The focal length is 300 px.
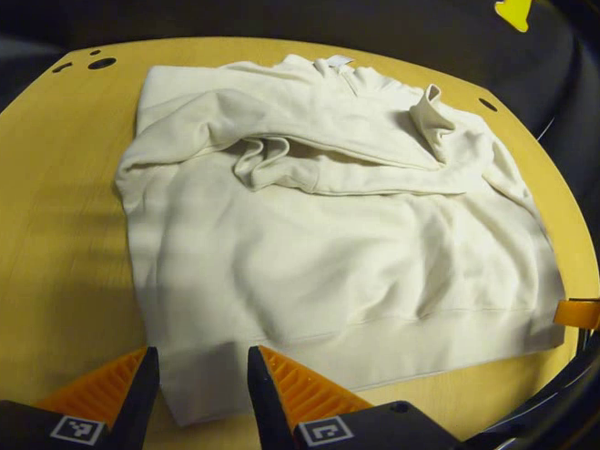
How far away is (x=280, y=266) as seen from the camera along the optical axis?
0.631ft

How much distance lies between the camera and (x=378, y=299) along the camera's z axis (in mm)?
196

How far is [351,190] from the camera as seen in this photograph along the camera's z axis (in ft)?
0.775

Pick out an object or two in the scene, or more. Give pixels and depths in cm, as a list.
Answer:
- desk [23,253]: 15.7 cm

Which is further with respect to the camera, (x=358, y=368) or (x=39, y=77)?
(x=39, y=77)

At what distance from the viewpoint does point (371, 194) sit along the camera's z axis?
0.242 metres

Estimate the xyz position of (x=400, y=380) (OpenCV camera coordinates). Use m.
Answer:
(0.079, 0.116, 0.168)

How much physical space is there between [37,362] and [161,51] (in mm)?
586

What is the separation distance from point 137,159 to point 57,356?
0.620 feet

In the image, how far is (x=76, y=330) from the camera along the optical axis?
0.141m

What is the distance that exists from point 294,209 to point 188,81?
0.239 metres

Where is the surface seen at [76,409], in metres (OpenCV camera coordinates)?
(-0.067, 0.074, 0.057)

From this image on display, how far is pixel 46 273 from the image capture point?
15.6 cm

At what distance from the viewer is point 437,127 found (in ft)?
0.941

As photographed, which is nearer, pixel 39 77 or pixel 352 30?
pixel 39 77

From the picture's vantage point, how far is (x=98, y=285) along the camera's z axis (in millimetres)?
164

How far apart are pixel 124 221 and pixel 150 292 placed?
0.075 meters

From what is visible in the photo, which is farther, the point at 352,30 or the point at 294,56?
the point at 352,30
